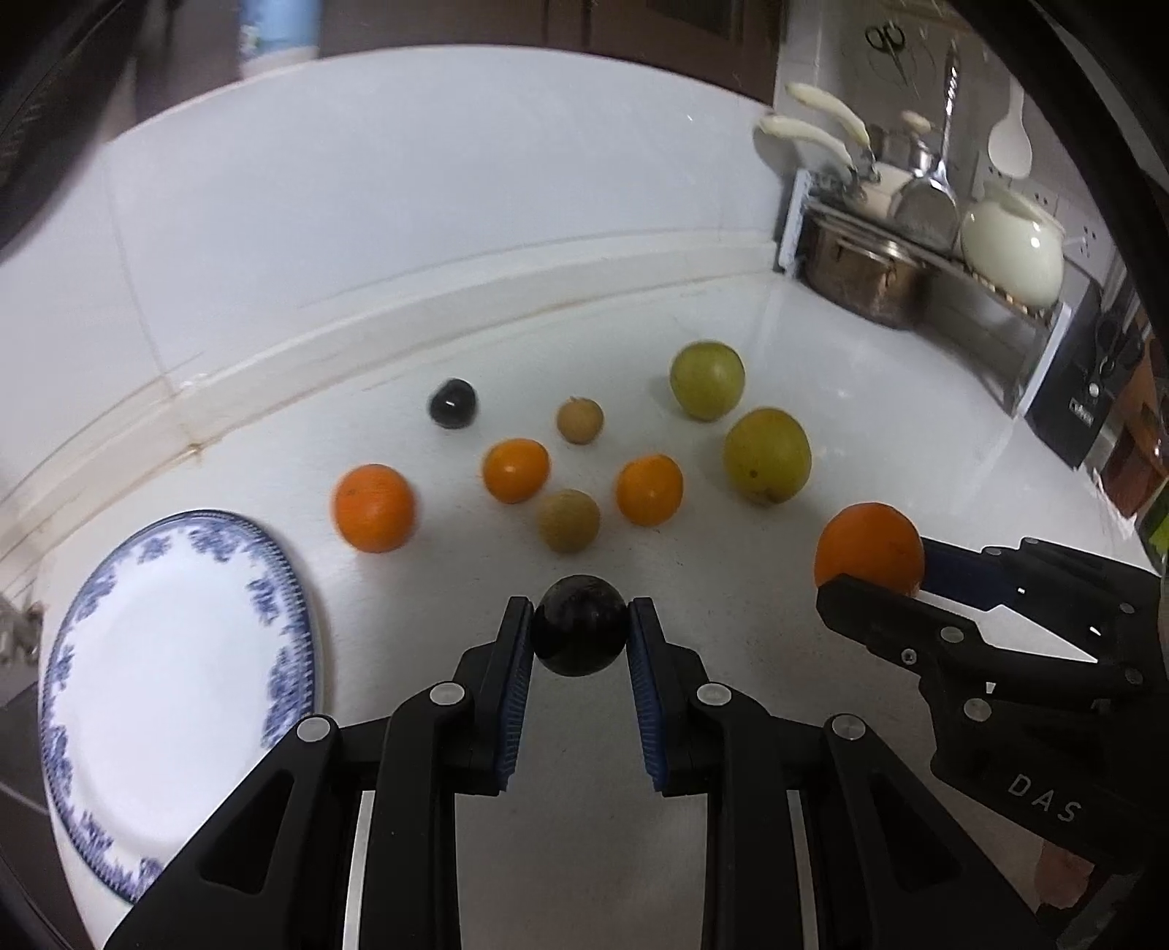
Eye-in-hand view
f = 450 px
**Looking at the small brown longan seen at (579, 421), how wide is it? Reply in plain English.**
2.6 cm

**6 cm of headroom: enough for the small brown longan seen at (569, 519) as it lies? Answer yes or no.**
Yes.

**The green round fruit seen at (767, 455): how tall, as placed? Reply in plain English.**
It's 4.5 cm tall.

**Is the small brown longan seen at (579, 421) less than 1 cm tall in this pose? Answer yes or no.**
No.

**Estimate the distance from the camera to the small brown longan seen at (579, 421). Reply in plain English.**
It's about 24.1 cm away.

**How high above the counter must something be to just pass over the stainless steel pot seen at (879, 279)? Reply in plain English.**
Its top is 10.2 cm up.

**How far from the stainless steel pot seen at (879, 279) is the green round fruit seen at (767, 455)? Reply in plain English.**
Somewhere around 43.6 cm.

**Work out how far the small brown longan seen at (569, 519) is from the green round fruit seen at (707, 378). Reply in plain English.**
Approximately 12.7 cm.

